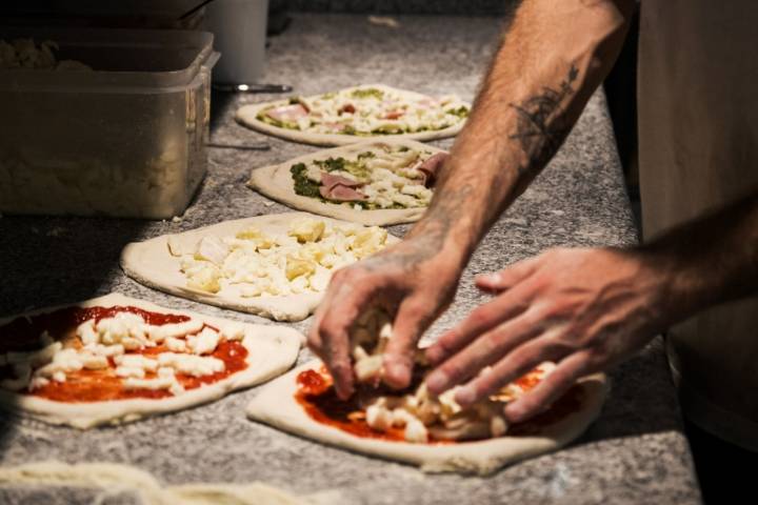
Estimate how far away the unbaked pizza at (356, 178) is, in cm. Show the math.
Edges: (247, 182), (424, 182)
Actual size ~ 19.3 cm
Apparent size = 424 - 247 = 177 px
Focal length ~ 1940 px
Depth = focal length * actual size / apparent size = 1940 * 19.3 / 177 = 211.5 cm
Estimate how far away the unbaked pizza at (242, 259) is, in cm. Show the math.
Edges: (124, 247), (383, 247)
Actual size ~ 24.3 cm
Apparent size = 383 - 124 = 259 px
Depth = focal length * actual size / apparent size = 1940 * 24.3 / 259 = 182.0 cm
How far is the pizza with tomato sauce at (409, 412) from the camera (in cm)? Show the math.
Edges: (248, 415), (609, 386)
Actual size ~ 27.8 cm
Apparent size = sqrt((609 - 248)**2 + (415 - 386)**2) = 362 px
Depth = focal length * actual size / apparent size = 1940 * 27.8 / 362 = 149.0 cm
